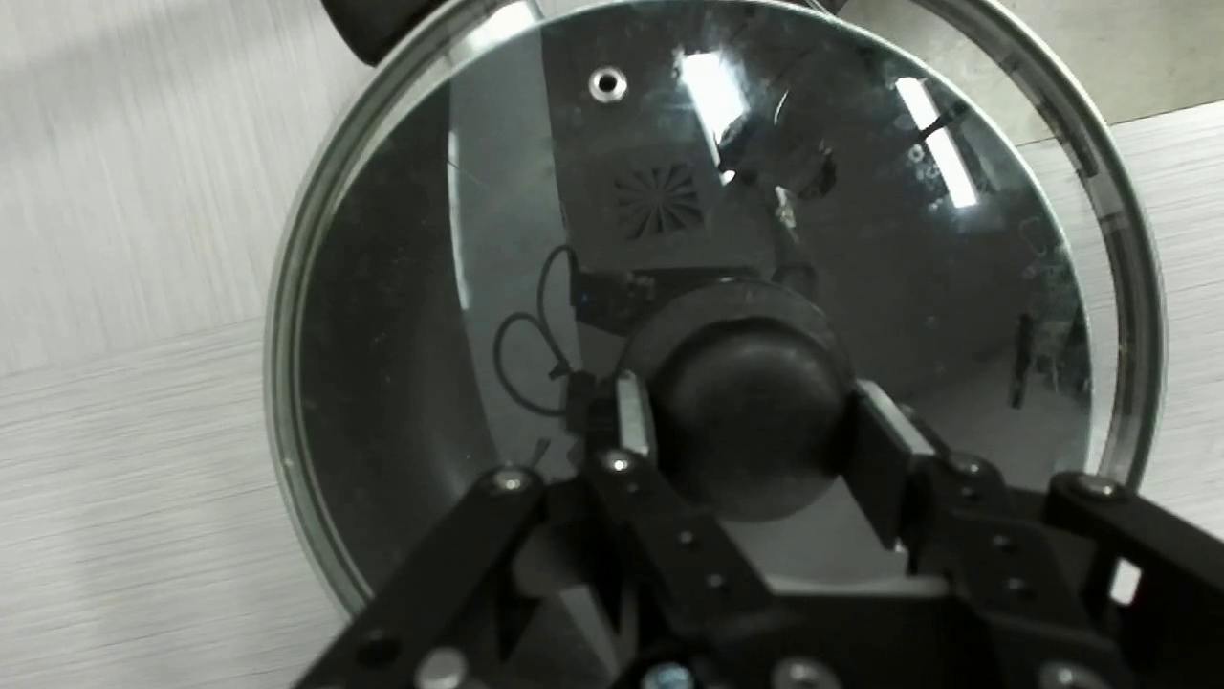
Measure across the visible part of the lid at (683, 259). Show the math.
True size ~ 26.4 cm
Endpoints: (271, 327), (1130, 187)
Size in the image = sqrt((1130 - 271)**2 + (327 - 187)**2) = 870 px
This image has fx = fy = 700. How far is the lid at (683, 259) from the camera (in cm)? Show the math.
Depth = focal length * true size / size in the image = 700 * 26.4 / 870 = 21.2 cm
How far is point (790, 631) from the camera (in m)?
0.079
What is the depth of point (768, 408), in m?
0.162
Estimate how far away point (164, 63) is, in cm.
32.1
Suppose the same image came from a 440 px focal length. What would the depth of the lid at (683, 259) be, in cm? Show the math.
Depth = focal length * true size / size in the image = 440 * 26.4 / 870 = 13.4 cm
